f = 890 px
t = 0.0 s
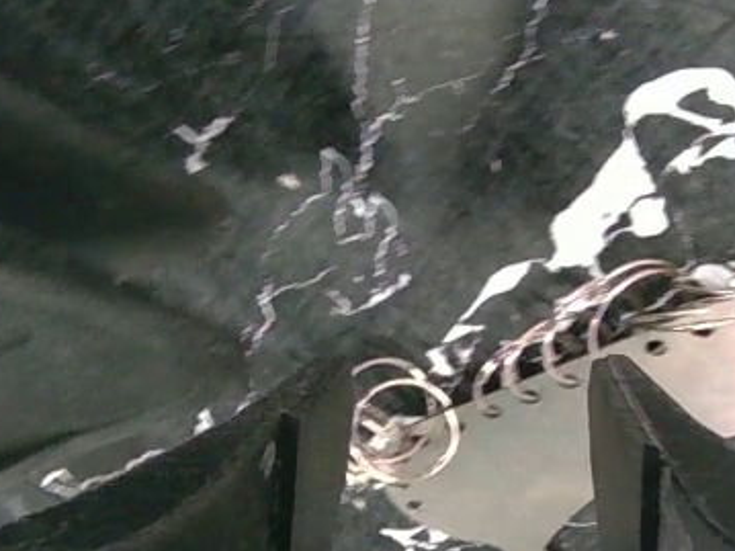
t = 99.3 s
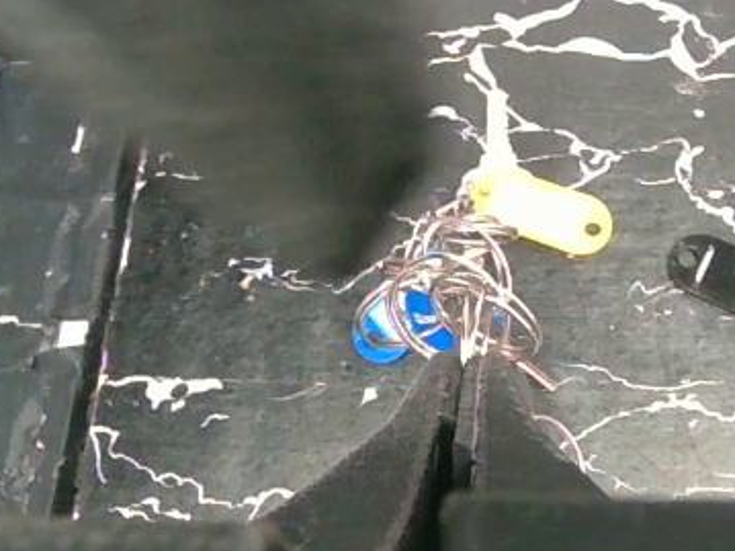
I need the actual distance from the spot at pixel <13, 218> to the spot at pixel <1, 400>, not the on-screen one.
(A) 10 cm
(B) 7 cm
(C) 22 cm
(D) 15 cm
B
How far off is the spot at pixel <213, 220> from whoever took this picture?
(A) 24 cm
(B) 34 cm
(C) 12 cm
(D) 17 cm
B
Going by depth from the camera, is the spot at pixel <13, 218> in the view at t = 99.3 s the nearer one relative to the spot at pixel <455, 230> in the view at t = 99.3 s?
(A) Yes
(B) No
B
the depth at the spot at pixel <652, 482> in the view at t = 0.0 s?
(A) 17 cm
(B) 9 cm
B
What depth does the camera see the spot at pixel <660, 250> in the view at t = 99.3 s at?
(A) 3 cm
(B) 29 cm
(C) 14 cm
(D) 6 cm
B
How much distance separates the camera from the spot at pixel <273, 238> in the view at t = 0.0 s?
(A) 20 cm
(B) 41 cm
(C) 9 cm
A
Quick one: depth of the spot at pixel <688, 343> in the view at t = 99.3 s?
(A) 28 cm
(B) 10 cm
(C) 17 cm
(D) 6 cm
A
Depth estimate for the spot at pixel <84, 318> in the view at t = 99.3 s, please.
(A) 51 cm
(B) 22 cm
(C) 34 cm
C
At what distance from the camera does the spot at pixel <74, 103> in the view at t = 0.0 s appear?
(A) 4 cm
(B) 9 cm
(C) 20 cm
C
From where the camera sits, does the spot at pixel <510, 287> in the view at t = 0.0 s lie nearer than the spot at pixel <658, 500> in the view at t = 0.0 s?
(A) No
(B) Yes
A
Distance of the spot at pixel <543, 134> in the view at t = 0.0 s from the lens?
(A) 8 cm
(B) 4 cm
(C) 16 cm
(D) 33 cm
C
